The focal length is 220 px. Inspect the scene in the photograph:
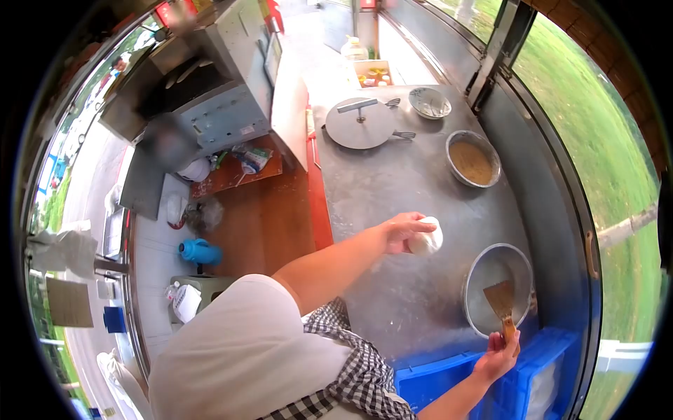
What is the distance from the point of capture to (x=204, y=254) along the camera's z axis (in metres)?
1.309

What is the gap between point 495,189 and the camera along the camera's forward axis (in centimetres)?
66.2

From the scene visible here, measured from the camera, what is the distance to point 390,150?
0.706m

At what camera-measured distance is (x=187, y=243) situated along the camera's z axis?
1.156 m

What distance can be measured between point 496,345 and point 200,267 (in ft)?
6.183

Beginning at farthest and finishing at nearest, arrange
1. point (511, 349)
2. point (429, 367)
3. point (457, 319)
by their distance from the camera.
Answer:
1. point (457, 319)
2. point (429, 367)
3. point (511, 349)

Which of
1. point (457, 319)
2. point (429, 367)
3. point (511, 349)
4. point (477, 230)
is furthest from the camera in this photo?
point (477, 230)

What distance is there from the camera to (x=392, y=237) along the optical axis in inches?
17.31

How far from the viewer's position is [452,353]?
0.529 meters

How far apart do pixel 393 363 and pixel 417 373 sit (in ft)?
0.287

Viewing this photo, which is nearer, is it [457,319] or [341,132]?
[457,319]

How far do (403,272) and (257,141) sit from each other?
4.391 ft

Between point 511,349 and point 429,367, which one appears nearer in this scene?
point 511,349

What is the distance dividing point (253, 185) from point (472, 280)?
159.2 centimetres

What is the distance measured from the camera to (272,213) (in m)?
1.521

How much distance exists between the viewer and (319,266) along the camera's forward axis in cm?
37.9

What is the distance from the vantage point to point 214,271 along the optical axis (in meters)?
1.494

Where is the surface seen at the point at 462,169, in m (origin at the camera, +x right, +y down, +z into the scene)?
(0.414, -0.188, 0.666)

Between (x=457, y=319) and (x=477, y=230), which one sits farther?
(x=477, y=230)

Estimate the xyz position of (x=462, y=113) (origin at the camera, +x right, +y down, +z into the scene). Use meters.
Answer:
(0.495, -0.460, 0.728)

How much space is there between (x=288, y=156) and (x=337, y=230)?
3.235ft

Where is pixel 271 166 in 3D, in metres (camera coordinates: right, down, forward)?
(-0.501, -0.381, 1.385)

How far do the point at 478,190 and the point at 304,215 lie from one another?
1133 millimetres
